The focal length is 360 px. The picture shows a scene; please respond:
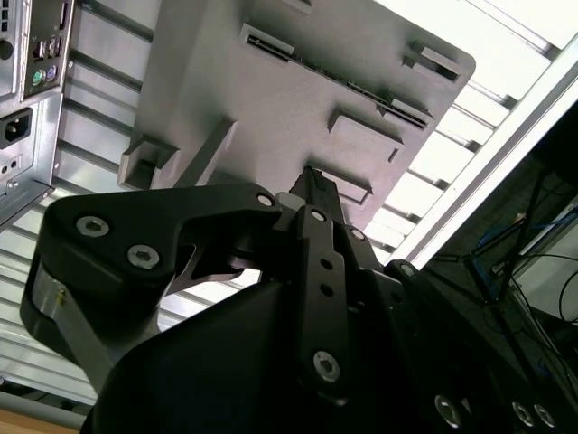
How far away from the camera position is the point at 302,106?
27.2cm

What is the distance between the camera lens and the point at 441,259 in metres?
1.32

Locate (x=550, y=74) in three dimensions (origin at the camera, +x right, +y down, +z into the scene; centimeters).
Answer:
(19.0, -10.1, 25.5)

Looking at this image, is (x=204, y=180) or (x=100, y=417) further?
(x=204, y=180)

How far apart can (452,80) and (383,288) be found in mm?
195

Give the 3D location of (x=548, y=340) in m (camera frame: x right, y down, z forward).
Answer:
(0.805, 0.388, 1.091)

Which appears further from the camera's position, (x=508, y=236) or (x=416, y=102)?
(x=508, y=236)

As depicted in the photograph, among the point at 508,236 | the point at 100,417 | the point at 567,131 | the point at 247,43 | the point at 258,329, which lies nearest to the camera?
the point at 100,417

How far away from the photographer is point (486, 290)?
1086 mm

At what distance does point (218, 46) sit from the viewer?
253 mm

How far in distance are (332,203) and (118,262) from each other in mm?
96

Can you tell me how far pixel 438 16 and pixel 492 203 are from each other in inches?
46.07

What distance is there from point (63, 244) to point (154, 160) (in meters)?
0.24

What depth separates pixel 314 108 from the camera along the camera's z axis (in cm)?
27.2

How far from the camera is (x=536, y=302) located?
1.30 meters

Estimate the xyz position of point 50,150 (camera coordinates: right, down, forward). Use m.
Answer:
(-0.202, -0.055, 0.300)

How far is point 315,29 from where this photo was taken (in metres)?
0.24

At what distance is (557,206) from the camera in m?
1.21

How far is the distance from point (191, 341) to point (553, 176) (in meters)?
1.42

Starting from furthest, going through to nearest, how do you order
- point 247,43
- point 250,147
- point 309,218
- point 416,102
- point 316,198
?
1. point 250,147
2. point 416,102
3. point 247,43
4. point 316,198
5. point 309,218

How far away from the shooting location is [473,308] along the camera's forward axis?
4.894 ft

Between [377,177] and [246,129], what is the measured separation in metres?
0.12

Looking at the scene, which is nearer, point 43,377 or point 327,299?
point 327,299
